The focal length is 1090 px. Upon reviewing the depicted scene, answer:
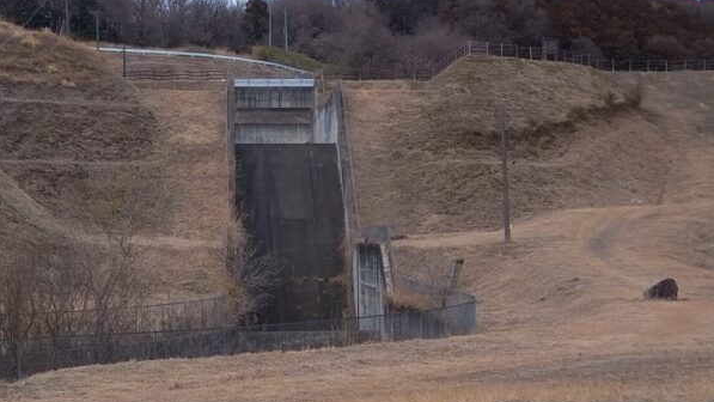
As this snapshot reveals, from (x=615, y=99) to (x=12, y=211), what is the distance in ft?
122

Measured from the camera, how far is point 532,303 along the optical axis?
34.3 metres

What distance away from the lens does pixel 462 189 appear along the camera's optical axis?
5030 cm

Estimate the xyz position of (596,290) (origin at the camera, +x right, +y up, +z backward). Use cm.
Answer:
(719, -268, -3321)

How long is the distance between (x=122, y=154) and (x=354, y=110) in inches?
513

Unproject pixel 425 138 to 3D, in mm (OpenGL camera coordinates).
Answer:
(3405, 3150, -54884)

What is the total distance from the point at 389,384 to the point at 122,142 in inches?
1406

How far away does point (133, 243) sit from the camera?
38.6m

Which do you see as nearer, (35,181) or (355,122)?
(35,181)

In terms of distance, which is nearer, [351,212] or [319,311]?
[319,311]

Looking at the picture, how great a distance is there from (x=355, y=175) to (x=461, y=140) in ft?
22.2

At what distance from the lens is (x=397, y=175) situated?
5147cm

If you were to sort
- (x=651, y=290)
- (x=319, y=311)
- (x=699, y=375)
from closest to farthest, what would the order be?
(x=699, y=375)
(x=651, y=290)
(x=319, y=311)

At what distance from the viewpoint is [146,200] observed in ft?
153

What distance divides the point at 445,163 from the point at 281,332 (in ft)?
79.8

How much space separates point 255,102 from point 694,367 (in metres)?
44.1

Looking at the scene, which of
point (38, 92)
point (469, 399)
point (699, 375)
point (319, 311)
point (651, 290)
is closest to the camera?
point (469, 399)

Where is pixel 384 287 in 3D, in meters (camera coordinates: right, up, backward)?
(0.88, -2.80, -35.31)

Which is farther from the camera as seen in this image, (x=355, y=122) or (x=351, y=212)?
(x=355, y=122)

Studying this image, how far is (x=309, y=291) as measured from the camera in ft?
131

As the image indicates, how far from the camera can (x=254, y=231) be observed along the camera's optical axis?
1750 inches

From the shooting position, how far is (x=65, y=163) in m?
49.0

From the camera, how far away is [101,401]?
1748 centimetres
